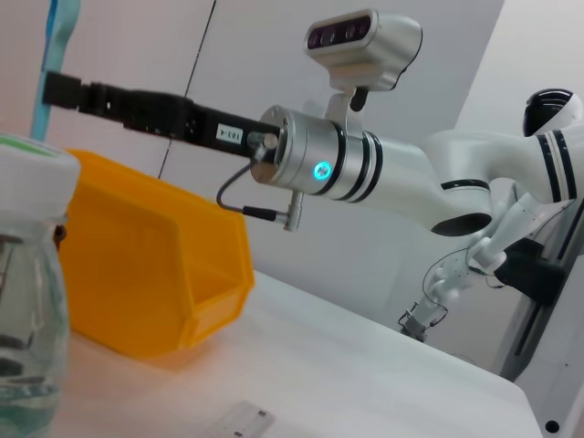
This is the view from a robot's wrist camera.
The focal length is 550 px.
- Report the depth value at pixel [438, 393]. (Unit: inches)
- Close to 23.7 inches.
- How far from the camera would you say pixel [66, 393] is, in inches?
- 14.5 inches from the camera.
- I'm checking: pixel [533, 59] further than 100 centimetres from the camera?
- Yes.
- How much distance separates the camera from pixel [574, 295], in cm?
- It's about 178.7 centimetres away.
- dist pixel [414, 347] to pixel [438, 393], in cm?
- I'd say 13.4 centimetres.
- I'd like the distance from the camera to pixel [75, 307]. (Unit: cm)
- About 44.4 centimetres.
